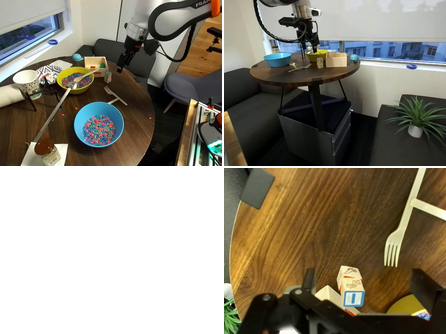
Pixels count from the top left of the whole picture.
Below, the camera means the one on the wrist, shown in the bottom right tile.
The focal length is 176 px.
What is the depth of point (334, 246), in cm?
27.3
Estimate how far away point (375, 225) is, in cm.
26.1
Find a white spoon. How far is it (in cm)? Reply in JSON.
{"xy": [443, 214], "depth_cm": 25.0}
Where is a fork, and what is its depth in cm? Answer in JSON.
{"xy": [397, 237], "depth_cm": 27.0}
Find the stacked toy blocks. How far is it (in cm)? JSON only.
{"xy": [352, 290], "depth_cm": 24.1}
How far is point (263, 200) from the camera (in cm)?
23.4
